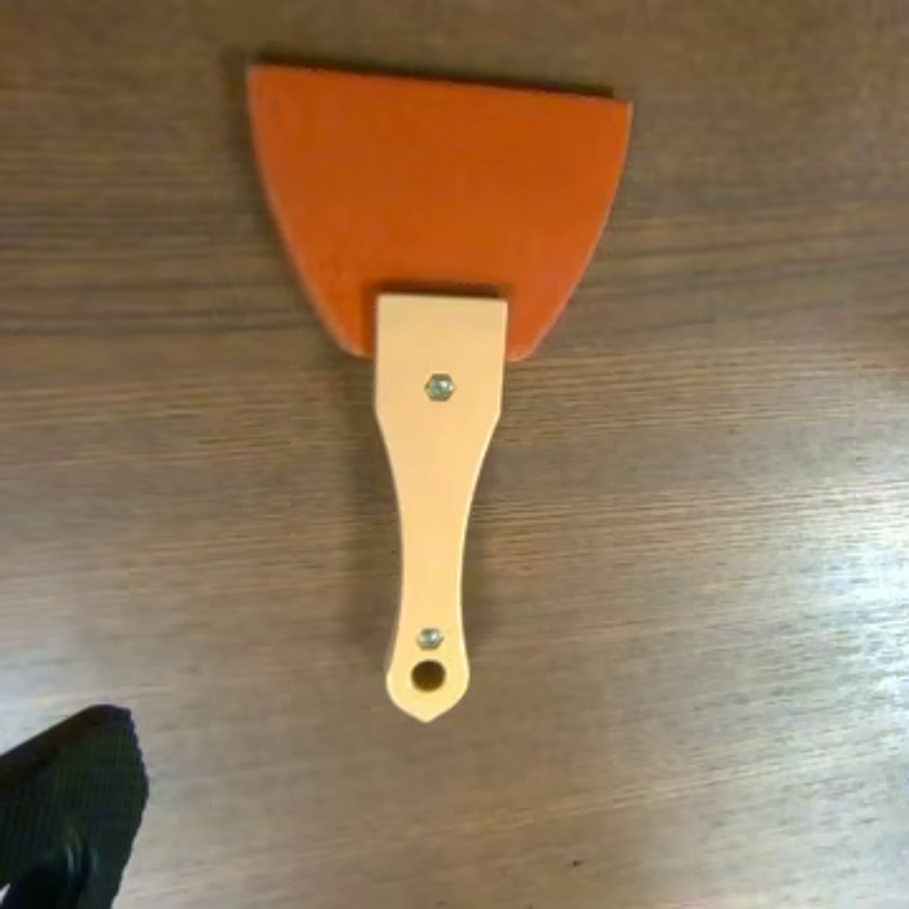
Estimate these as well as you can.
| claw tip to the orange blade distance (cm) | 15.7 |
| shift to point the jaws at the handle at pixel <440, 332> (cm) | left by 2.4 and up by 0.7 |
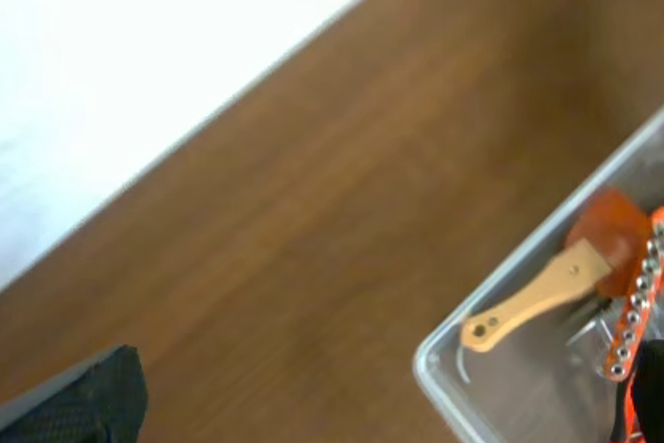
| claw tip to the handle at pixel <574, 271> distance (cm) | 34.2 |
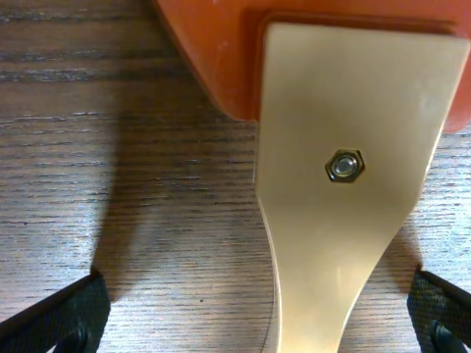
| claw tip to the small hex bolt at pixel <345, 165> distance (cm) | 5.3 |
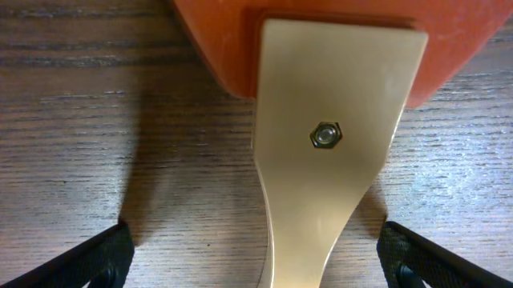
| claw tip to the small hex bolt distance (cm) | 5.3 |
